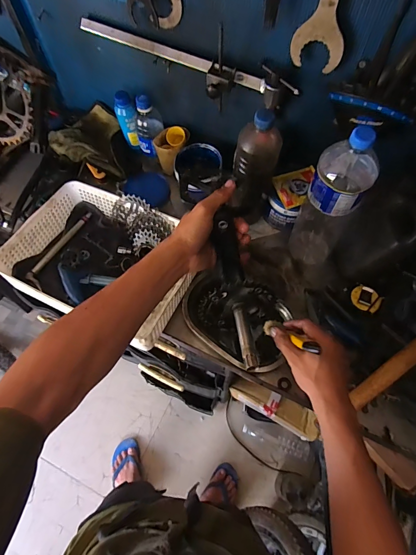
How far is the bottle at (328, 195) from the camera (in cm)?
58.3
